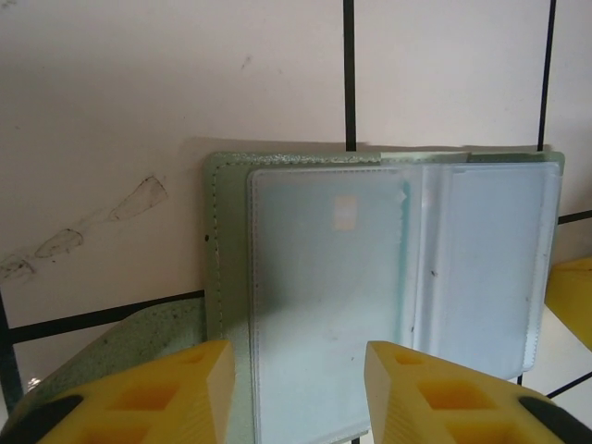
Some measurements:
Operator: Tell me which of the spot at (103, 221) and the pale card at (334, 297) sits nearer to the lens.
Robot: spot at (103, 221)
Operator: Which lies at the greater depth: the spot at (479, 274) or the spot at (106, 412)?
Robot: spot at (479, 274)
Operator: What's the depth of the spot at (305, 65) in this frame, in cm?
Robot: 11
